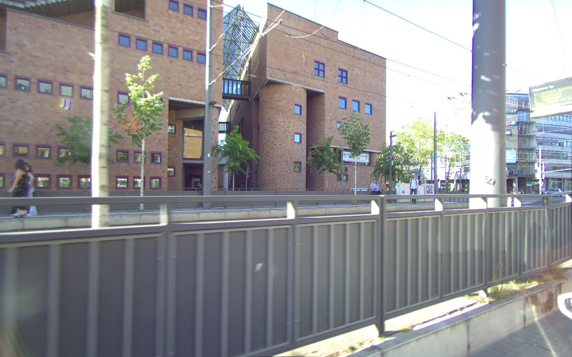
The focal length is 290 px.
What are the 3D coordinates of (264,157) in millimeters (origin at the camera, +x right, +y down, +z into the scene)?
(-2804, -2646, 34898)

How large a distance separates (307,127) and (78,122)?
2674cm

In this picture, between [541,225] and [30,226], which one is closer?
[541,225]

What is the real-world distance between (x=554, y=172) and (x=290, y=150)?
269 feet

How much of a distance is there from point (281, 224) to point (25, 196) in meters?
7.81

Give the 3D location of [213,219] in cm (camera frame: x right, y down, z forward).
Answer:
(-288, 142, 1127)

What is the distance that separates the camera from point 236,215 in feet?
38.8

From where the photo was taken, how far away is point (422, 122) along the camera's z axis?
79979 mm

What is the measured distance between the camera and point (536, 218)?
11.2 ft

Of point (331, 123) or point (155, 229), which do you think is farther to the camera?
point (331, 123)

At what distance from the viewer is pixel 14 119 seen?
65.0 feet

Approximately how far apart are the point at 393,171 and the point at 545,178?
2719 inches

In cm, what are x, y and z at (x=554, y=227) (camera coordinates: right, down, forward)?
(338, 57, 372)

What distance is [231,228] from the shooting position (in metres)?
8.46

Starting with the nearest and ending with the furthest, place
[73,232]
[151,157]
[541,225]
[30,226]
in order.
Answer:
[541,225] < [73,232] < [30,226] < [151,157]

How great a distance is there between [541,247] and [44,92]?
2730 cm

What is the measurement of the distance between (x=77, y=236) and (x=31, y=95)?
19.8 m

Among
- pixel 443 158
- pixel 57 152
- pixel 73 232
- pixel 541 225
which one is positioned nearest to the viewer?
pixel 541 225

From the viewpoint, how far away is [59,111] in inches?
828

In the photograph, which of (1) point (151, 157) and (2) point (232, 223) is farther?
(1) point (151, 157)

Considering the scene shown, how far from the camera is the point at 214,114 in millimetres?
26950

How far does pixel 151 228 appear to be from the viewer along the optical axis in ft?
27.5

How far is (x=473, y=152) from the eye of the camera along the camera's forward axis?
3.36 metres
